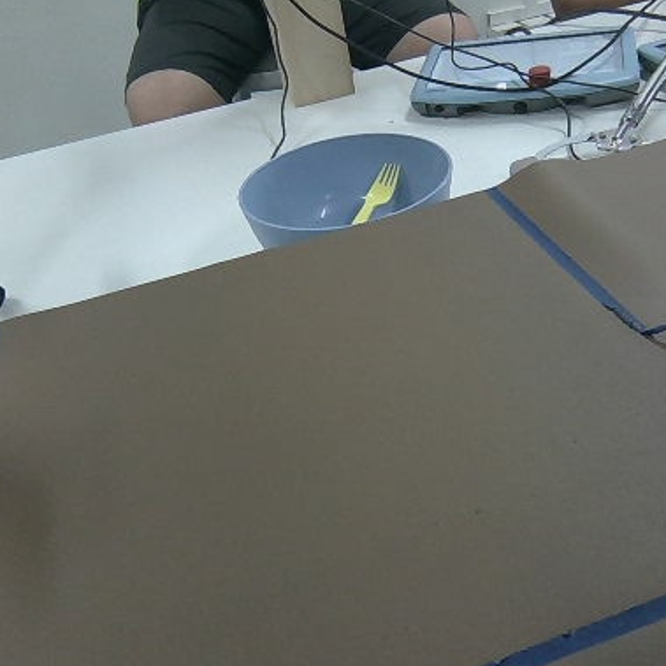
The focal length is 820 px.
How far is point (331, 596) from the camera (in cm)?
37.1
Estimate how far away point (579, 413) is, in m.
0.443
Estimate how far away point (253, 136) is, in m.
1.103
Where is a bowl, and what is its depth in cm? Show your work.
Location: (306, 194)
Endpoints: (243, 209), (446, 154)
Size in pixels = sqrt((446 - 243)**2 + (209 - 154)**2) = 210 px
Real size ~ 19.3 cm
Depth = focal length * real size / size in pixels = 820 * 19.3 / 210 = 75.4 cm
